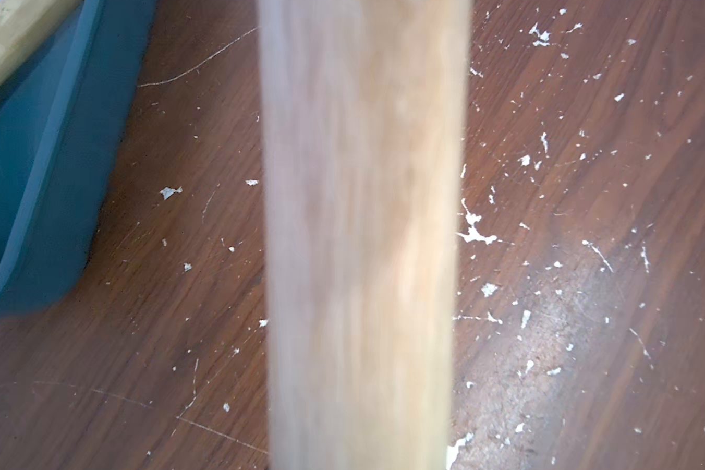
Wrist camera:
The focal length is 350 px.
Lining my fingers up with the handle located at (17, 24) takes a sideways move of 21 cm to the left.
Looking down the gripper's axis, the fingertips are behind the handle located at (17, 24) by 19 cm.
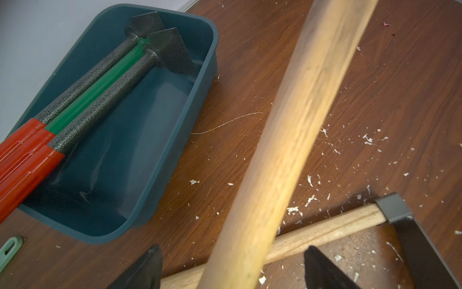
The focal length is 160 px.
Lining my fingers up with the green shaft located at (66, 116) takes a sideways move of 24 cm to the left.
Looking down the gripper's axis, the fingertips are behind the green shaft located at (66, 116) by 18 cm.
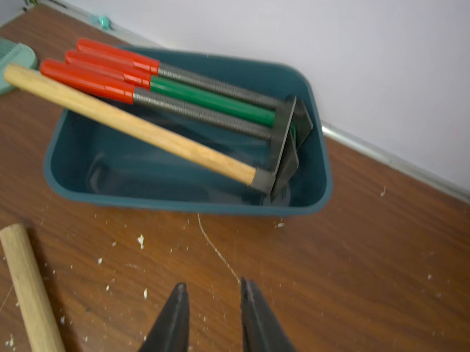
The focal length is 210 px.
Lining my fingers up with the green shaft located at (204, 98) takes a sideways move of 1 cm to the left.
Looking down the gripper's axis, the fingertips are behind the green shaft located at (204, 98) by 27 cm.
